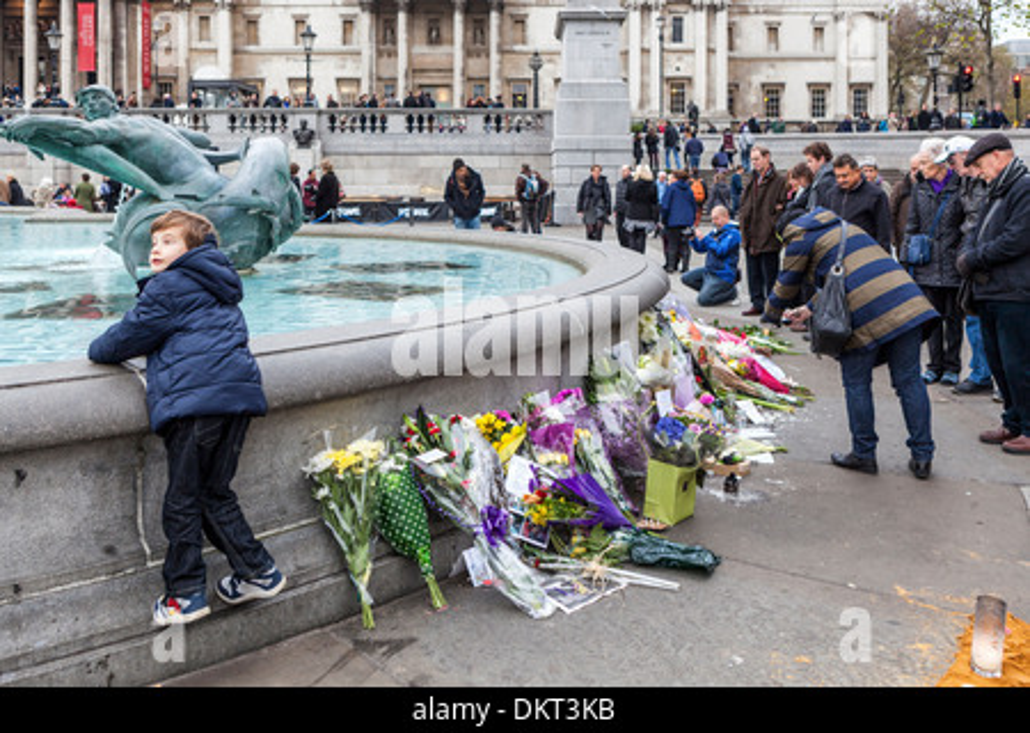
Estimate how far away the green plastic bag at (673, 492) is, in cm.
485.4
